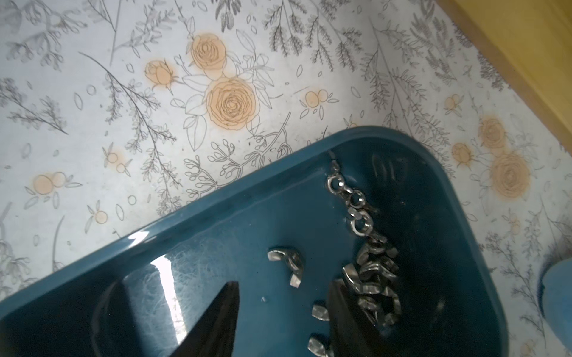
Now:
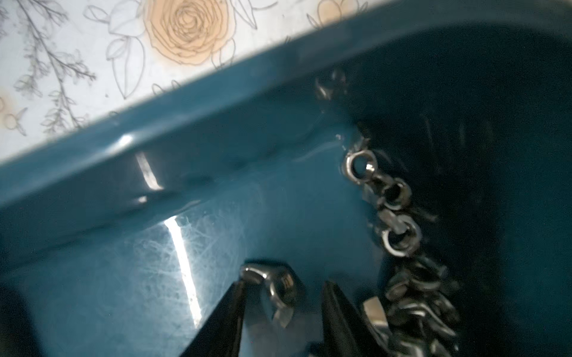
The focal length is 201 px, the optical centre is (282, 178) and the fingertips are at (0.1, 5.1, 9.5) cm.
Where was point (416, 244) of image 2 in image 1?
[371, 228]
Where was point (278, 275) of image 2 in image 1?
[291, 254]
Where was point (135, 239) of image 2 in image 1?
[201, 237]
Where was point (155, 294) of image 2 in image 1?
[213, 273]
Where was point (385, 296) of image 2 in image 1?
[356, 262]
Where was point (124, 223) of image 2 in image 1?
[197, 227]
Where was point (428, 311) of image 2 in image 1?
[382, 267]
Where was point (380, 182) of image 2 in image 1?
[347, 193]
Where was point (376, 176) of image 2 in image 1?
[344, 189]
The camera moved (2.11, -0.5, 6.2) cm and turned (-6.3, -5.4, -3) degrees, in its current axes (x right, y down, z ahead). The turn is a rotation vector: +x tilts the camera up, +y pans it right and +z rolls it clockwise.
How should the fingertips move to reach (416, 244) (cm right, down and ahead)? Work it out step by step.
In image 1: (371, 228)
Lens distortion: small
With the camera's turn undone = (371, 228) rotated by (6.3, 5.4, 3) degrees = (390, 212)
Shift in y = 212 - 244 = -32 px
Pixels from centre = 212 - 178 = 34 px
Depth = (focal length · move down - pixels from centre · move ahead) / shift = (201 · (-0.5) - 34 · 6.2) / (-32) = (-100.5 - 210.8) / (-32) = -311.3 / (-32) = 9.7 cm
Right of the camera ≈ 6.5 cm
Down from the camera ≈ 3.0 cm
Offset = (right, down, depth) - fingertips = (6.5, 3.0, 9.7) - (0.1, 5.1, 9.5) = (6.4, -2.1, 0.2) cm
Between the fingers? no
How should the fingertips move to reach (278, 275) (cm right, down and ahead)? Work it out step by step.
In image 1: (291, 254)
Lens distortion: small
With the camera's turn undone = (291, 254) rotated by (6.3, 5.4, 3) degrees = (306, 231)
Shift in y = 231 - 275 = -44 px
Pixels from centre = 231 - 178 = 53 px
Depth = (focal length · move down - pixels from centre · move ahead) / shift = (201 · (-0.5) - 53 · 6.2) / (-44) = (-100.5 - 328.6) / (-44) = -429.1 / (-44) = 9.8 cm
Right of the camera ≈ -0.2 cm
Down from the camera ≈ 4.4 cm
Offset = (right, down, depth) - fingertips = (-0.2, 4.4, 9.8) - (0.1, 5.1, 9.5) = (-0.3, -0.7, 0.3) cm
Between the fingers? maybe
